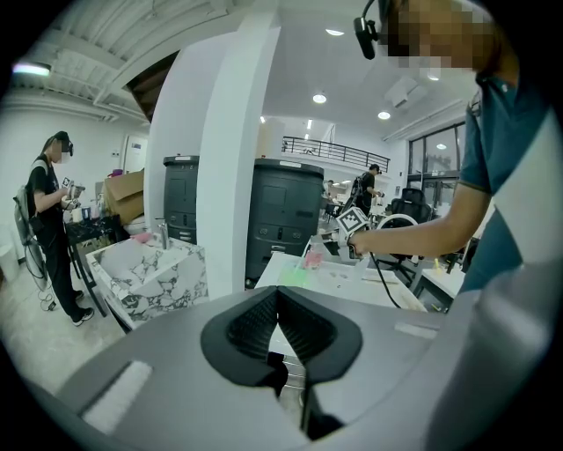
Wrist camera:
Input: From the viewpoint of this shot, is point 259,189 under 1 m away?
Output: yes
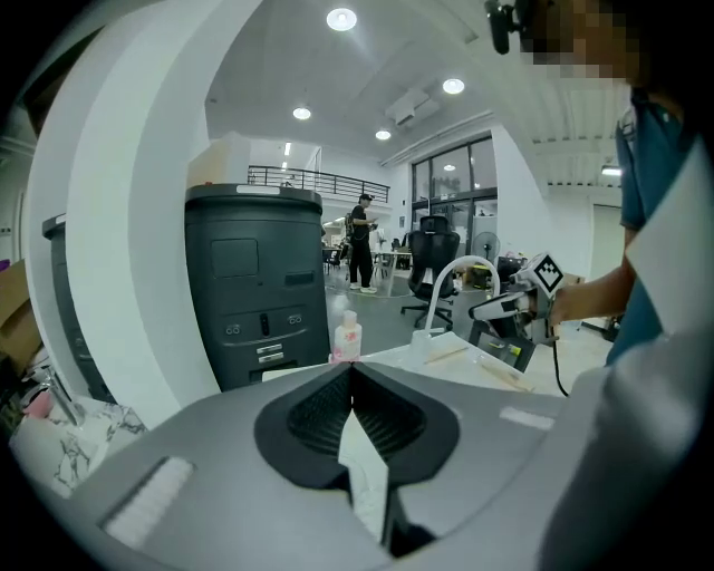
Input: From the viewpoint of this shot, is the tall dark grey cabinet at 251,290 under 0.2 m away?
Output: no
